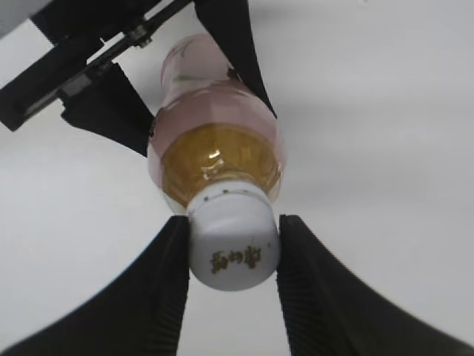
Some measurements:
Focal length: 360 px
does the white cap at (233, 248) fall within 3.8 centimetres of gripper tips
yes
